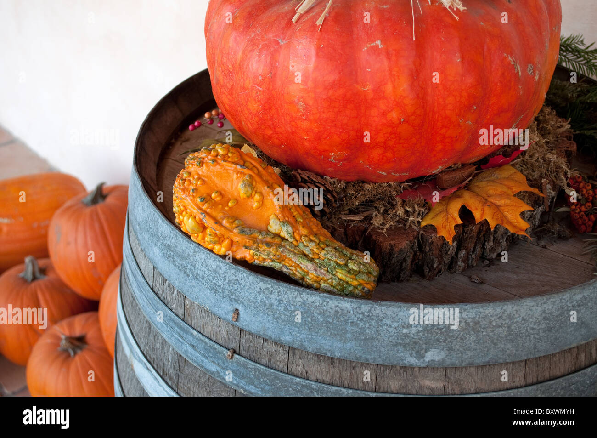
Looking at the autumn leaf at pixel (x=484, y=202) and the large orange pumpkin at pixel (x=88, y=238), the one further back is the large orange pumpkin.
